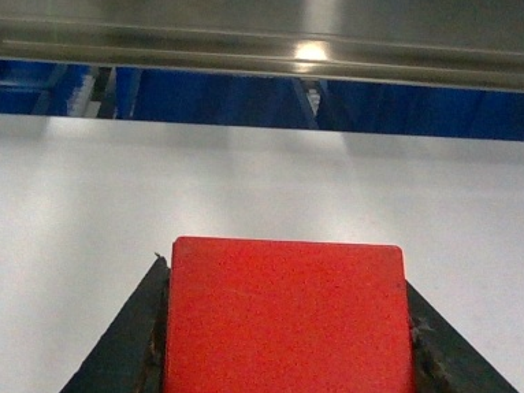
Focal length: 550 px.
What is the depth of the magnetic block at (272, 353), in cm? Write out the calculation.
Physical size ≈ 3.4 cm
Edge pixels: (166, 353), (412, 353)
Size in pixels = 412 - 166 = 246 px
Distance = focal length * physical size / size in pixels = 550 * 3.4 / 246 = 7.6 cm
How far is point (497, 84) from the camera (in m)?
0.446
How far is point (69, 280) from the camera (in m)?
0.364
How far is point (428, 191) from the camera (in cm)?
47.2
